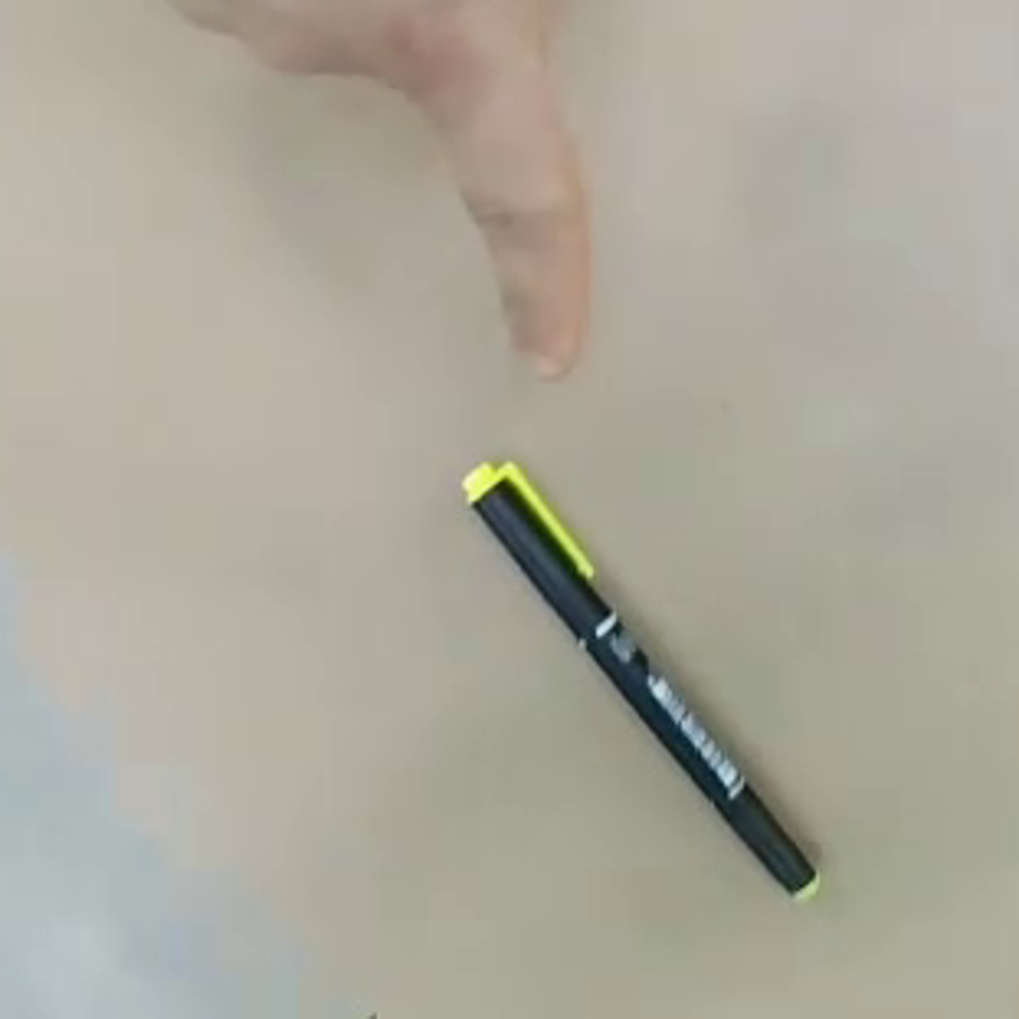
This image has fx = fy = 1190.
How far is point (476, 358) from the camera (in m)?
0.275
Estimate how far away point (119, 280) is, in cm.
27.5
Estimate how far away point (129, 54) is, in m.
0.258
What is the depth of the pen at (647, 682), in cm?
29.5
